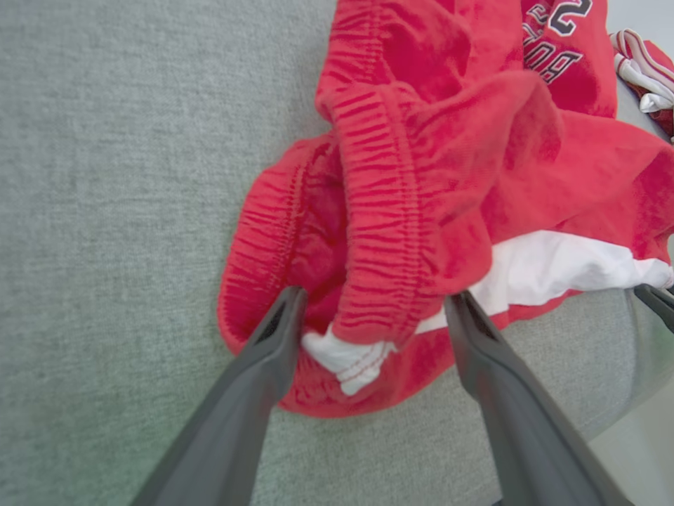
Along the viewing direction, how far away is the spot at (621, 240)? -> 17.5 cm
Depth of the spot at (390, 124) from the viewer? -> 8.7 cm
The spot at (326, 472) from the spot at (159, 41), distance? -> 15.8 cm
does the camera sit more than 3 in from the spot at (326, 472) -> yes
